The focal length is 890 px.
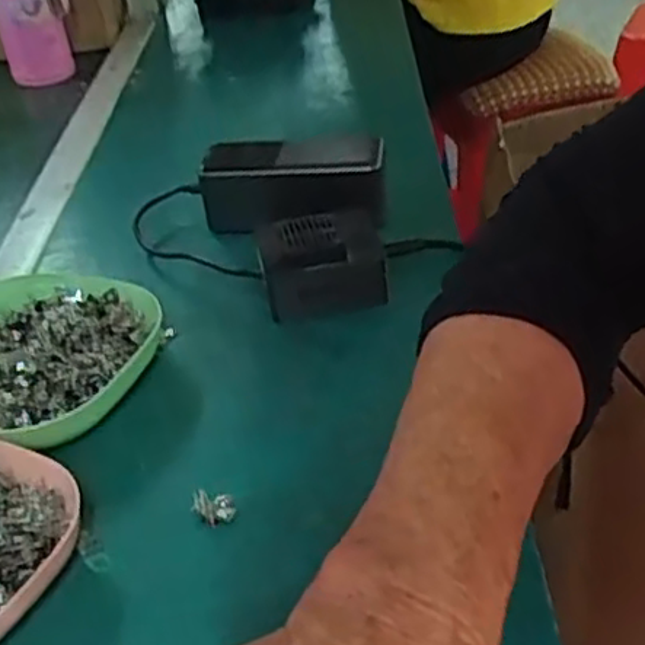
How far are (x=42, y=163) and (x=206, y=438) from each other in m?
0.42

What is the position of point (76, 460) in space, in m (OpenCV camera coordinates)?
(-0.124, 0.070, 0.450)

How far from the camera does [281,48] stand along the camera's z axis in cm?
99.1

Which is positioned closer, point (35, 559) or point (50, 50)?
point (35, 559)

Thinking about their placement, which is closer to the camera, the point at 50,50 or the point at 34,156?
the point at 34,156

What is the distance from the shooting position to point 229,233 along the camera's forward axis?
635mm

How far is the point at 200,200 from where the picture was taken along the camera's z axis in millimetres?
655

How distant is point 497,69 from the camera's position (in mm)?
1470

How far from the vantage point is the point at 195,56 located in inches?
38.69

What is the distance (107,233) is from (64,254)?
40 mm

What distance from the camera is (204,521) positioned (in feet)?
1.39

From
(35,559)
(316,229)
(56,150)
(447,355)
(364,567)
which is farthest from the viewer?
(56,150)

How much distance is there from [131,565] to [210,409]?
0.371ft

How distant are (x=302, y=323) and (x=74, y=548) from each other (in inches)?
8.20

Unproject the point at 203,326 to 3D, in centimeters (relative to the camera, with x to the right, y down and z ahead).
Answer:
(-7.7, 0.3, 57.5)

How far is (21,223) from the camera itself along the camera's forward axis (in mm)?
689

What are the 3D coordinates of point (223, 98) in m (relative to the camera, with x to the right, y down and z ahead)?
(-0.100, -0.226, 0.919)

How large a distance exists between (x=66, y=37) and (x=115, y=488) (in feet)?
2.31

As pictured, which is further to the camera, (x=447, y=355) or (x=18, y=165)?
(x=18, y=165)

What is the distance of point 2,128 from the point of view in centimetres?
88.4

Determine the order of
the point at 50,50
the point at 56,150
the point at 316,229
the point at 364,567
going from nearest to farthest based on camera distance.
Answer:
the point at 364,567 < the point at 316,229 < the point at 56,150 < the point at 50,50

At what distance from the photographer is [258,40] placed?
1046 millimetres

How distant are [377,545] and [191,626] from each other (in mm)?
158
